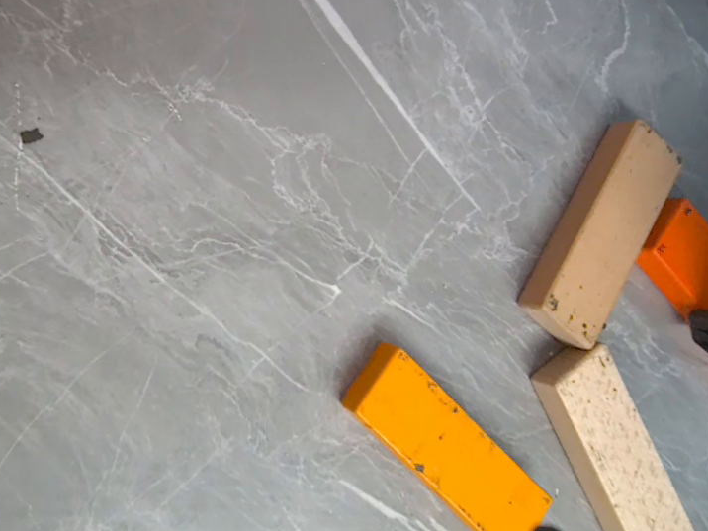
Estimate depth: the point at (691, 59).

I'd say 0.337 metres.

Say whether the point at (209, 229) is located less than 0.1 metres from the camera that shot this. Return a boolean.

False

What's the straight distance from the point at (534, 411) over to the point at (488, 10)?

That's roughly 0.155 metres.

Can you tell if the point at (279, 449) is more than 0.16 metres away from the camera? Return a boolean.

True

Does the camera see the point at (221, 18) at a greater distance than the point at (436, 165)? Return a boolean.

False

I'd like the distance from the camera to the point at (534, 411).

Roughly 0.299 metres from the viewpoint.

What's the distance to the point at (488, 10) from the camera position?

That's 0.287 metres.

